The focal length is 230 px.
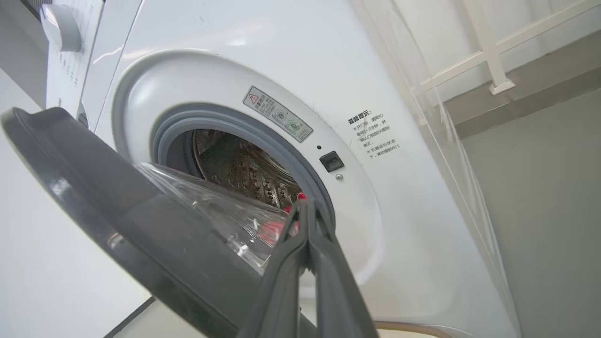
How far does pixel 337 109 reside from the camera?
21.2 cm

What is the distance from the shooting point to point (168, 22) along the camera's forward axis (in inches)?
8.83

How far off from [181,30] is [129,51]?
0.301 ft

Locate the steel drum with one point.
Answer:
(235, 164)

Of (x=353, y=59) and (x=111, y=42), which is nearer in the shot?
(x=353, y=59)

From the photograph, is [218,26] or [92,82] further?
[92,82]

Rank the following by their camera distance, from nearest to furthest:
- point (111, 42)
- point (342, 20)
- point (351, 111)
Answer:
point (342, 20) < point (351, 111) < point (111, 42)

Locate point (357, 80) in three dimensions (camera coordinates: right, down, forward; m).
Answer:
(0.047, -0.089, 0.192)

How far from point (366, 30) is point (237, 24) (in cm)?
11.3

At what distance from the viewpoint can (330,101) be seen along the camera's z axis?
0.688ft

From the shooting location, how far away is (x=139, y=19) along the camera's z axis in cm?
23.4

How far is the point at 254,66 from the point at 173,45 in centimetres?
9.8

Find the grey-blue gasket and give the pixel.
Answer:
(226, 117)

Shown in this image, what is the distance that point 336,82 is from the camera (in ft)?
0.651

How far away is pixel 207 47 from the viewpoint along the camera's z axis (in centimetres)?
22.5

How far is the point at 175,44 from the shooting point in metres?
0.237

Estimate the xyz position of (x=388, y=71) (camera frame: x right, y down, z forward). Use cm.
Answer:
(6.9, -9.0, 18.0)

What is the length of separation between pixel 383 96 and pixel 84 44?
0.382m

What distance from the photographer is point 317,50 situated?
0.190 m
